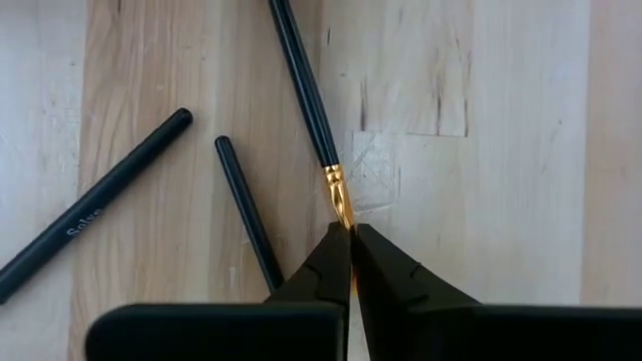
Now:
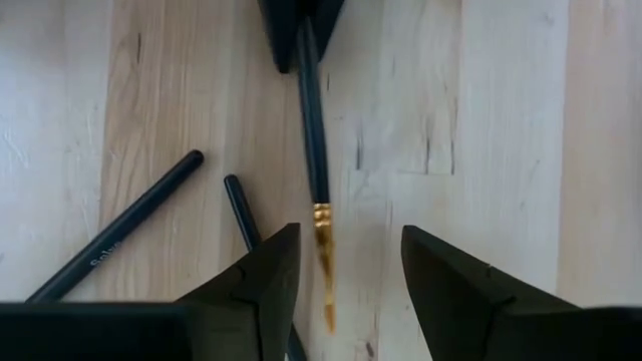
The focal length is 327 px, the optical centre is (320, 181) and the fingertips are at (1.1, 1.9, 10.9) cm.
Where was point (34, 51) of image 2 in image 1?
out of view
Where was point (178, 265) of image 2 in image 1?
[165, 235]
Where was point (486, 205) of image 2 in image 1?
[505, 169]
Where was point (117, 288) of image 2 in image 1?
[99, 260]
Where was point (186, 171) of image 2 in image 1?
[173, 132]
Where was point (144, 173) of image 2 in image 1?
[128, 135]
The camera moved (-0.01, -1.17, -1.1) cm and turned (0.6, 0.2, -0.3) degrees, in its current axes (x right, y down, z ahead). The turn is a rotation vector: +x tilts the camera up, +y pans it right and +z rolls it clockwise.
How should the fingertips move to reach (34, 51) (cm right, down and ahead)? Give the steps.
Match in image 1: out of view, so can't triangulate
Estimated depth: about 11.7 cm
Right of the camera: about -10.4 cm
Down from the camera: about -4.7 cm
Offset = (right, down, depth) - fingertips = (-10.4, -4.7, 11.7) - (1.1, 1.9, 10.9) = (-11.5, -6.6, 0.8) cm
If I closed now, would that point be between the fingertips? no
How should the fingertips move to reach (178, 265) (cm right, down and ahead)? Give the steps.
Match in image 1: (165, 235)
Lens distortion: small
Corrected for the turn = (165, 235) rotated by (-0.6, -0.2, 0.3) degrees = (163, 238)
Disparity in y = 238 - 265 = -27 px
Pixels from centre = 238 - 181 = 57 px
Depth = (focal length * move down - pixels from centre * move ahead) / disparity = (327 * (-1.17) - 57 * (-1.1)) / (-27) = (-382.59 - (-62.7)) / (-27) = -319.89 / (-27) = 11.8 cm
Right of the camera = (x - centre x) * depth / focal length = (178 - 320) * 11.8 / 327 = -5.1 cm
Down from the camera = (y - centre y) * depth / focal length = (265 - 181) * 11.8 / 327 = 3.0 cm
Offset = (right, down, depth) - fingertips = (-5.1, 3.0, 11.8) - (1.1, 1.9, 10.9) = (-6.2, 1.1, 0.9) cm
If I closed now, would that point be between the fingertips? no
